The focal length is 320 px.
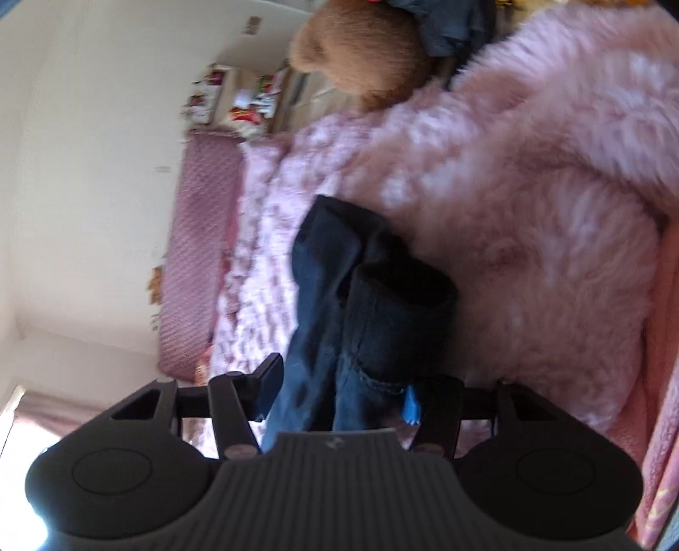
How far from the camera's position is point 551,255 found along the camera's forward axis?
9.5 cm

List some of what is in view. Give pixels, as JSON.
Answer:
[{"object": "pants", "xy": [361, 305]}]

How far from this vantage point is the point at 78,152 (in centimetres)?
167.4

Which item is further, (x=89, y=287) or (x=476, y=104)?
(x=89, y=287)

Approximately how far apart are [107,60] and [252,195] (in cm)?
206.1

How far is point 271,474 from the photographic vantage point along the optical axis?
0.049 m

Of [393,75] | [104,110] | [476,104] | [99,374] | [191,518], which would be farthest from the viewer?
[99,374]

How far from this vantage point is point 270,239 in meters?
0.666

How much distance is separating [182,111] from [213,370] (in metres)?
1.827

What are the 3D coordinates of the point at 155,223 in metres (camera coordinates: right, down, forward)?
(-1.391, -0.479, 2.150)

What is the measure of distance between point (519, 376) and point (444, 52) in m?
0.267

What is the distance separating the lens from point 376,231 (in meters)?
0.168

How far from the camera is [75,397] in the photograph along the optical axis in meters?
1.707

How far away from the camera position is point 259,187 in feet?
3.012

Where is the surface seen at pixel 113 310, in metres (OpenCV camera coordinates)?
(-1.937, 0.214, 2.278)

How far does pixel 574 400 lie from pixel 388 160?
192 millimetres

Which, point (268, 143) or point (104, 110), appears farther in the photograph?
point (104, 110)

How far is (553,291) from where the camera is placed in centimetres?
9.4
